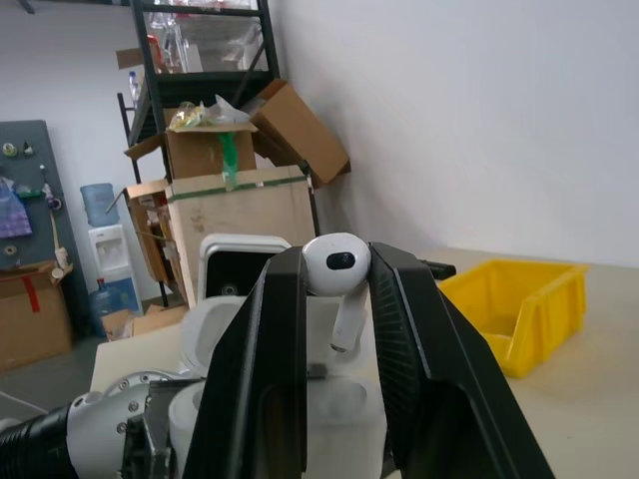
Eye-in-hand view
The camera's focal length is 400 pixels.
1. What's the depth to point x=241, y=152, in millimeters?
1163mm
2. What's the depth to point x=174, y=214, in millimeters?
1115mm
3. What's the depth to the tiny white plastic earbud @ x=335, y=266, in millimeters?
96mm
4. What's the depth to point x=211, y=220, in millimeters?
1124mm
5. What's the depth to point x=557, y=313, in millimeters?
439mm
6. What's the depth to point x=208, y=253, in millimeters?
197mm
